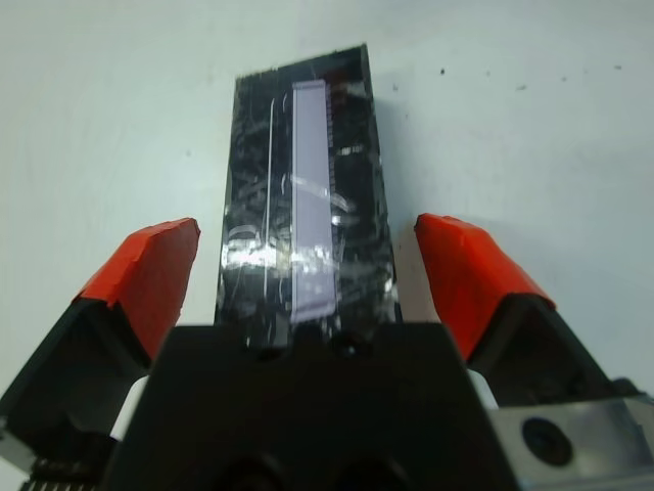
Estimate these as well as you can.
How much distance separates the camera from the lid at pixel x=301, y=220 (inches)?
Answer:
4.1 in
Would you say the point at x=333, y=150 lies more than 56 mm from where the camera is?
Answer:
yes
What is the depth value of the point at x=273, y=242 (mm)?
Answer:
103 mm
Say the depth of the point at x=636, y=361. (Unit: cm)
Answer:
9.8 cm
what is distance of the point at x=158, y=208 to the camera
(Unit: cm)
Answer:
15.0 cm
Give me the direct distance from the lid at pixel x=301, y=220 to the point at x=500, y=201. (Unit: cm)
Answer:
7.8 cm
